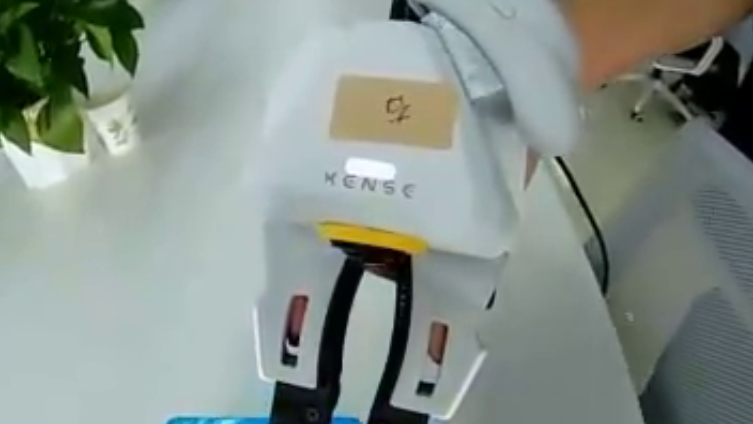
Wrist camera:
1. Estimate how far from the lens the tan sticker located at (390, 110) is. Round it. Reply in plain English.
It's roughly 9 cm from the lens.
